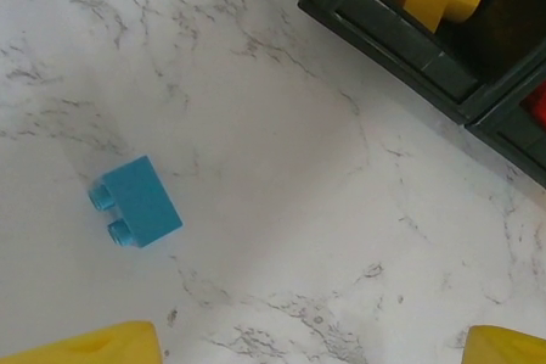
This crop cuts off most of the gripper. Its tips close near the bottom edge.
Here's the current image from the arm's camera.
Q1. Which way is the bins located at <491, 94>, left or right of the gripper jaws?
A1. right

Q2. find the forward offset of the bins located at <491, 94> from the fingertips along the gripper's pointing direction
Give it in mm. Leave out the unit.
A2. 187

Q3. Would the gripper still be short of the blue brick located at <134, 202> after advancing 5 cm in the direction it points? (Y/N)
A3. Y

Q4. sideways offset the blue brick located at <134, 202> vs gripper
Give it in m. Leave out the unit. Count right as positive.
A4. -0.07

